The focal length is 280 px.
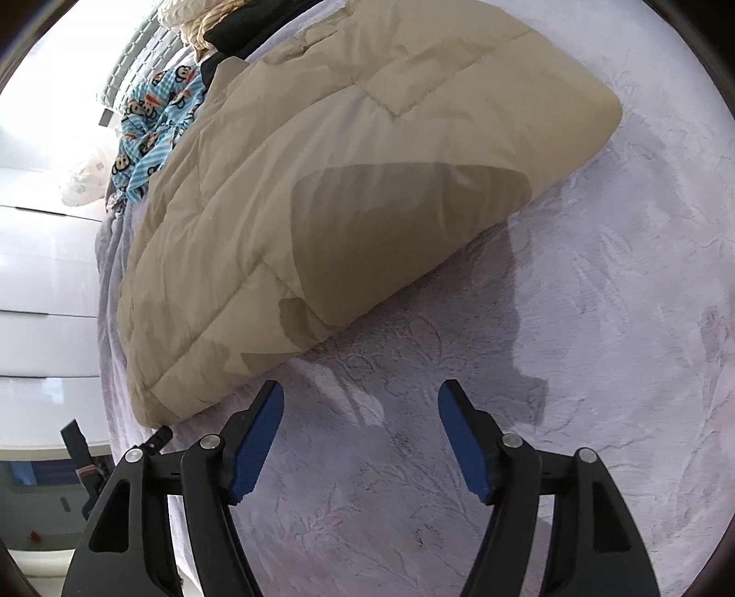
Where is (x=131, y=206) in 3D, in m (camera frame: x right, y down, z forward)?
(-0.621, -0.293, 0.540)

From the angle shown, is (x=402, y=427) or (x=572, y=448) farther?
(x=402, y=427)

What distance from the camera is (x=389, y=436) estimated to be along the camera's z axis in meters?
0.165

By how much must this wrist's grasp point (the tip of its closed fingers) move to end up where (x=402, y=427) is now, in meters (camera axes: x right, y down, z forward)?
(0.024, 0.032, 0.032)

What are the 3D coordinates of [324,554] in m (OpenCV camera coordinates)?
(-0.031, 0.210, 0.180)

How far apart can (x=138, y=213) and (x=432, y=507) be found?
74.7 cm

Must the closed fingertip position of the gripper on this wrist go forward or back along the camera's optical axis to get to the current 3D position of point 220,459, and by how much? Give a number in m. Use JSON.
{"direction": "back", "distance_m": 0.060}

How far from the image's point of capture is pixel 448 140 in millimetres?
96

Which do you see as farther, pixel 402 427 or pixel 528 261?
pixel 402 427

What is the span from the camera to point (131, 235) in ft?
1.689

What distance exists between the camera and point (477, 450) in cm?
7.3

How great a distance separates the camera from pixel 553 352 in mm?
122

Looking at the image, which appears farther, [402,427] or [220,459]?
[402,427]

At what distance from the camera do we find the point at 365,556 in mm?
162

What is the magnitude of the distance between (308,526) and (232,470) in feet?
0.608

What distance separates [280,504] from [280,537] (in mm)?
49

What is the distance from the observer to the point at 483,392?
5.51 inches

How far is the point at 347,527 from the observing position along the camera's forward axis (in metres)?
0.172

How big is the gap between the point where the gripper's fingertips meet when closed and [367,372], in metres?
0.047

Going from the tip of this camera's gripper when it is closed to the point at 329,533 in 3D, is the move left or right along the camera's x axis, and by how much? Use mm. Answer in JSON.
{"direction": "left", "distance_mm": 27}

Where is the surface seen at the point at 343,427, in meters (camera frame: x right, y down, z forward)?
(-0.011, 0.077, 0.181)

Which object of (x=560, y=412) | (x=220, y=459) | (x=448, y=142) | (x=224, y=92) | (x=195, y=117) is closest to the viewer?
(x=220, y=459)

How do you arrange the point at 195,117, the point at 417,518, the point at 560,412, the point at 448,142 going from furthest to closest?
the point at 195,117
the point at 417,518
the point at 560,412
the point at 448,142

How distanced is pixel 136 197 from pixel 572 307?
2.279 feet

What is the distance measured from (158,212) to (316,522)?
0.354m

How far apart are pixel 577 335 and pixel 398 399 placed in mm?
110

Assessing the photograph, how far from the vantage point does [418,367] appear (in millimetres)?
160
